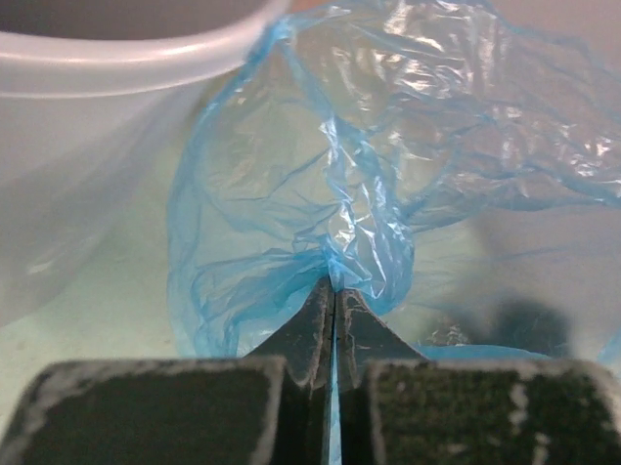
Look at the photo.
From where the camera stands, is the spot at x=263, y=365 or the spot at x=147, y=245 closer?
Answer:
The spot at x=263, y=365
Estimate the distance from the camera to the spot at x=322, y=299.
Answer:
11.7 centimetres
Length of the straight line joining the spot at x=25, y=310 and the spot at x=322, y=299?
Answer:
26.2 centimetres
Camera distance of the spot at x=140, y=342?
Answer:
33.2 centimetres
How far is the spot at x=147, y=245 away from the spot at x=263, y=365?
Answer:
36.0 centimetres
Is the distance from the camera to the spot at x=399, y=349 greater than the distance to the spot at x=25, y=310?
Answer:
No
